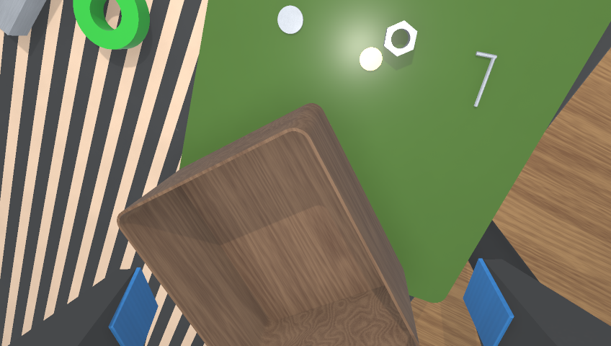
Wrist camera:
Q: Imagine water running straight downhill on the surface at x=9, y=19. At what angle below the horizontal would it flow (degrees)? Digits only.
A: 0
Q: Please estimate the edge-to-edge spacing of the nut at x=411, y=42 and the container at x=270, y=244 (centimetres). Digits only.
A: 8.1
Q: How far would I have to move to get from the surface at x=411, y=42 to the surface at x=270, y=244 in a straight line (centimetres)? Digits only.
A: 26.2
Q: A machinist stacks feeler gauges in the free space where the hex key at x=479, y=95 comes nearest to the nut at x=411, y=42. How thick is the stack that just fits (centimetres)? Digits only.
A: 5.7
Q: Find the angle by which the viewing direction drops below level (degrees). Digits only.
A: 68
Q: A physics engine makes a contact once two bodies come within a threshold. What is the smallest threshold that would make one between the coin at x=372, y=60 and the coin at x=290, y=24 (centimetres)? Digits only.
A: 6.1
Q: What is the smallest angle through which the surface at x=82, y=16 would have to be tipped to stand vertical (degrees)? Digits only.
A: 90
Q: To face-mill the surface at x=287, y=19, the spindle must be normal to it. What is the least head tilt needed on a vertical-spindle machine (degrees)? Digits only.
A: 0
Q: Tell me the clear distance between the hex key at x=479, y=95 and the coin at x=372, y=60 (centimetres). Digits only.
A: 8.2
